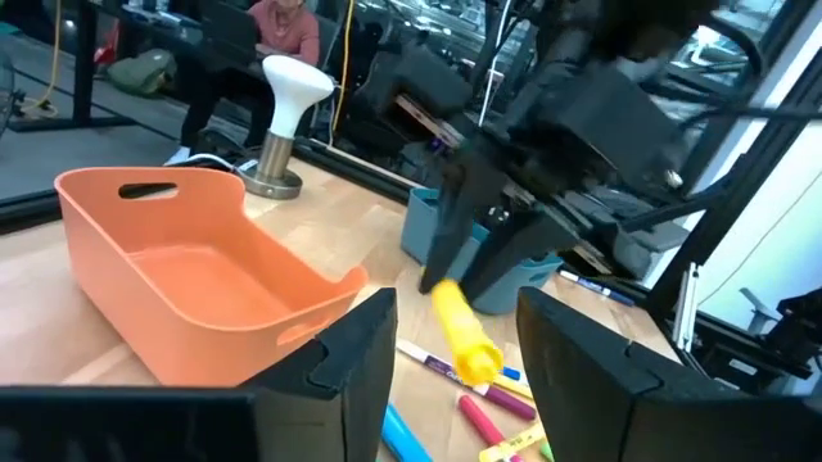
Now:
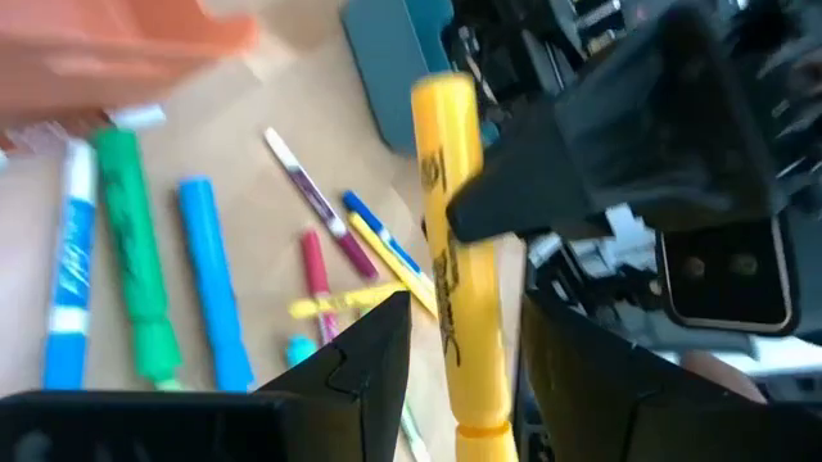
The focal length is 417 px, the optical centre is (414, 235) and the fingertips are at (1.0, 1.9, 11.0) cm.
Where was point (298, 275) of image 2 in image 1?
[473, 436]
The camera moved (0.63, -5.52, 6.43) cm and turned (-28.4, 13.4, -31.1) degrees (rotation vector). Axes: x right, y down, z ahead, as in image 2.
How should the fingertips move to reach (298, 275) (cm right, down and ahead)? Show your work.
In image 1: (473, 436)
Lens distortion: small
Corrected for the turn = (473, 436) rotated by (28.4, -13.4, 31.1) degrees = (327, 201)
Disparity in y = 201 - 275 = -74 px
Pixels from centre = 201 - 235 = -34 px
Depth = (focal length * move down - pixels from centre * move ahead) / disparity = (417 * (-5.52) - (-34) * 6.43) / (-74) = (-2301.84 - (-218.62)) / (-74) = -2083.22 / (-74) = 28.2 cm
Right of the camera = (x - centre x) * depth / focal length = (298 - 414) * 28.2 / 417 = -7.8 cm
Down from the camera = (y - centre y) * depth / focal length = (275 - 235) * 28.2 / 417 = 2.7 cm
From the fingertips = (right, down, depth) - fingertips = (-7.8, 2.7, 28.2) - (1.0, 1.9, 11.0) = (-8.8, 0.8, 17.2) cm
Is that point where the fingertips would close? no
